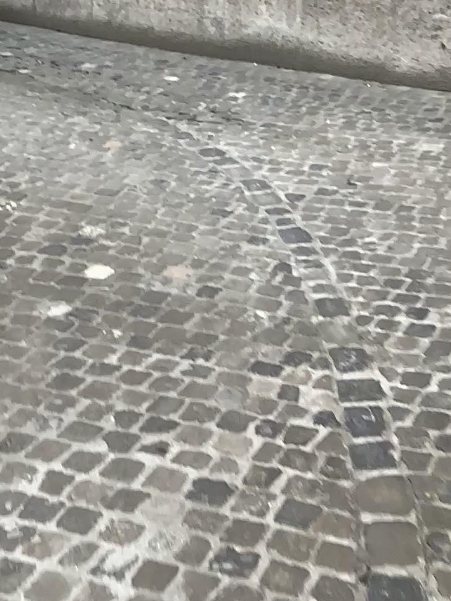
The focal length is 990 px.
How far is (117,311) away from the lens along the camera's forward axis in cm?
322

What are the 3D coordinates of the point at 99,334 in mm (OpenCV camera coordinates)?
(-390, 107, 3072)

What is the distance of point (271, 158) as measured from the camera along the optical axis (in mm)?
4677

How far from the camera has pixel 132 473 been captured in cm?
239

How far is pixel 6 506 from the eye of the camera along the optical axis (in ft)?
7.48

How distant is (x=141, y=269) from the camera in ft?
11.6

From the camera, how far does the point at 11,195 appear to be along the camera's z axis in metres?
4.23

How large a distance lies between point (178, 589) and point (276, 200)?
2398 millimetres

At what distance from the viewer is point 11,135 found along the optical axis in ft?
16.3

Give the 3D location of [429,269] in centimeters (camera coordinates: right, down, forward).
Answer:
(72, -11, 347)

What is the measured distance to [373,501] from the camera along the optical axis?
2.26 m

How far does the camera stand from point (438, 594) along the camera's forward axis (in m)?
1.96

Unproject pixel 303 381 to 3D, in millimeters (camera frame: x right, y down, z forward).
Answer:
(222, 229, 2790)
